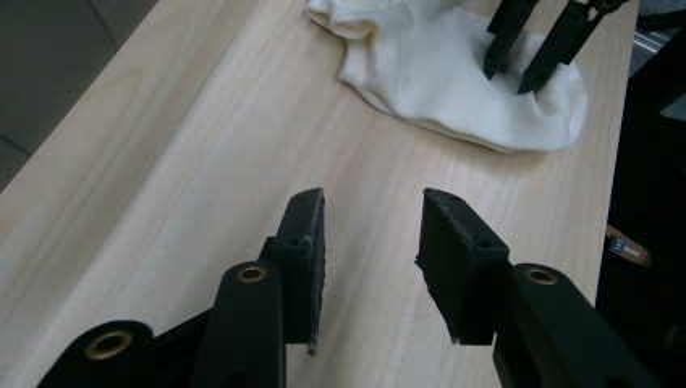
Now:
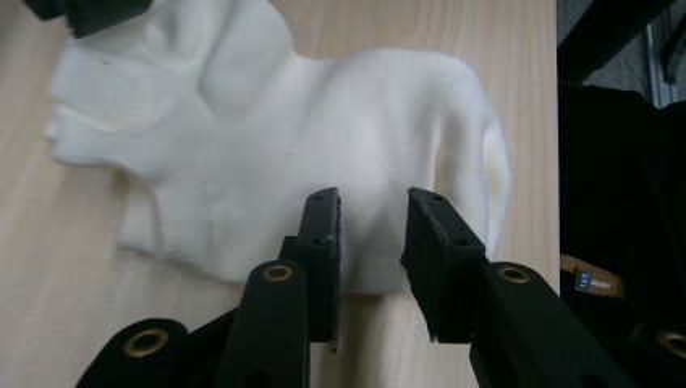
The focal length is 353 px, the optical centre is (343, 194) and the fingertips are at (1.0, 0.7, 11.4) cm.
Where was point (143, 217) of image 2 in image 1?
[361, 60]
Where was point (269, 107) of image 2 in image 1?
[444, 23]
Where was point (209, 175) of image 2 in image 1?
[406, 45]
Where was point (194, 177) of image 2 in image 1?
[398, 44]
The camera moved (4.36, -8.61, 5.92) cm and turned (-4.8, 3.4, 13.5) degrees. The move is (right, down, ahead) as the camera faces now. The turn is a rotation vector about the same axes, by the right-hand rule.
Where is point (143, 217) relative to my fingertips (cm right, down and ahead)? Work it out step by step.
Same point in image 1: (361, 60)
Lens distortion: small
With the camera's turn undone = (361, 60) rotated by (4.8, -3.4, -13.5) degrees = (304, 27)
Parallax in y = 27 - 217 = -190 px
Pixels from centre = 27 - 194 = -167 px
Depth = (focal length * move down - pixels from centre * move ahead) / parallax = (353 * (-8.61) - (-167) * 5.92) / (-190) = (-3039.33 - (-988.64)) / (-190) = -2050.69 / (-190) = 10.8 cm
Right of the camera = (x - centre x) * depth / focal length = (143 - 343) * 10.8 / 353 = -6.1 cm
Down from the camera = (y - centre y) * depth / focal length = (217 - 194) * 10.8 / 353 = 0.7 cm
From the fingertips = (right, down, depth) - fingertips = (-6.1, 0.7, 10.8) - (1.0, 0.7, 11.4) = (-7.1, 0.0, -0.6) cm
Between the fingers? no
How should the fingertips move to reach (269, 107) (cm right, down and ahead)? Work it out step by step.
Same point in image 1: (444, 23)
Lens distortion: small
With the camera's turn undone = (444, 23) rotated by (4.8, -3.4, -13.5) degrees = (379, -30)
Parallax in y = -30 - 107 = -137 px
Pixels from centre = -30 - 194 = -224 px
Depth = (focal length * move down - pixels from centre * move ahead) / parallax = (353 * (-8.61) - (-224) * 5.92) / (-137) = (-3039.33 - (-1326.08)) / (-137) = -1713.25 / (-137) = 12.5 cm
Right of the camera = (x - centre x) * depth / focal length = (269 - 343) * 12.5 / 353 = -2.6 cm
Down from the camera = (y - centre y) * depth / focal length = (107 - 194) * 12.5 / 353 = -3.1 cm
From the fingertips = (right, down, depth) - fingertips = (-2.6, -3.1, 12.5) - (1.0, 0.7, 11.4) = (-3.6, -3.8, 1.1) cm
Between the fingers? no
